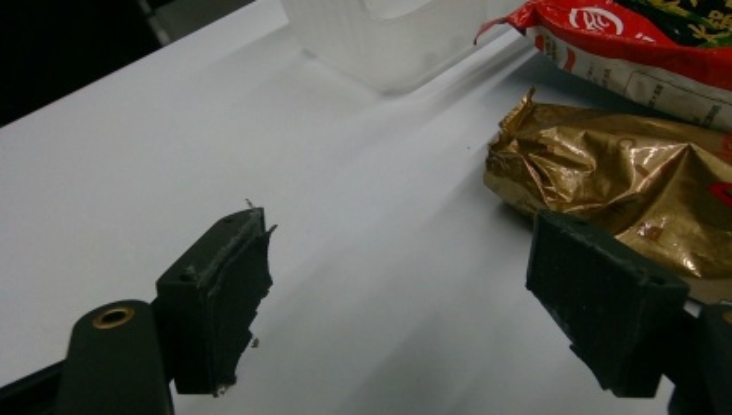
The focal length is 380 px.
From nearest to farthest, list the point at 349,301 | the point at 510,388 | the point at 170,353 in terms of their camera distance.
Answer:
the point at 170,353 < the point at 510,388 < the point at 349,301

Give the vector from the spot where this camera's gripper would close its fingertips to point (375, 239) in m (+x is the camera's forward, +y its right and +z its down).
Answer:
(0.063, -0.005, 0.007)

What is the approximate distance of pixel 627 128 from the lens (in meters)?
0.143

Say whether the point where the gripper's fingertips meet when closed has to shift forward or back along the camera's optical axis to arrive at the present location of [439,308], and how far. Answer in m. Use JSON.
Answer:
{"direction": "forward", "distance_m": 0.037}

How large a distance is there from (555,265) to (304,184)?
14.9 cm

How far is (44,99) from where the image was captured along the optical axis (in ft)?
4.275

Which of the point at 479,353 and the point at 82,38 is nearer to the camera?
the point at 479,353

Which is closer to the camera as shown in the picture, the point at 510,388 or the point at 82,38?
the point at 510,388

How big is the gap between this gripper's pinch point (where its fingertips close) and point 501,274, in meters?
0.066

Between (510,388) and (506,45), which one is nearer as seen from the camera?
(510,388)

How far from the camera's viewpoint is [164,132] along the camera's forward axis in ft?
0.873

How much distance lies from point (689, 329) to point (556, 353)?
7.9 centimetres

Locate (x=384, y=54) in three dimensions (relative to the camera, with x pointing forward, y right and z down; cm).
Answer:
(22.7, 1.1, -9.3)

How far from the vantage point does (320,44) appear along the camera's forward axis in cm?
26.5

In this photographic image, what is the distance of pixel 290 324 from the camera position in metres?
0.157

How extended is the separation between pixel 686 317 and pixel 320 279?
0.130 meters

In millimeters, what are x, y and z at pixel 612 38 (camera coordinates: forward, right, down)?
(166, 110, -75)

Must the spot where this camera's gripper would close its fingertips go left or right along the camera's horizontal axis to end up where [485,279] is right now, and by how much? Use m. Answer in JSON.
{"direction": "right", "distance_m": 0.040}

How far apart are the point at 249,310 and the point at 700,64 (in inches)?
7.28

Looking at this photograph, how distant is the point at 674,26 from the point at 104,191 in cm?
33.7

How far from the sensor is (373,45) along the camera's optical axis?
22.6cm

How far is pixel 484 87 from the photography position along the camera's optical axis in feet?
0.776

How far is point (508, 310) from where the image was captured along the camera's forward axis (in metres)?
0.145

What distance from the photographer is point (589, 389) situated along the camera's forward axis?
124 mm

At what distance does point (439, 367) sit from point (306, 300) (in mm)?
62

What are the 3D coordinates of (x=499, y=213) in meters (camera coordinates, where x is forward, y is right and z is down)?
(0.174, 0.062, 0.003)

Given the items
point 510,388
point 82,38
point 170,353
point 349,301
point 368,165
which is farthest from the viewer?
point 82,38
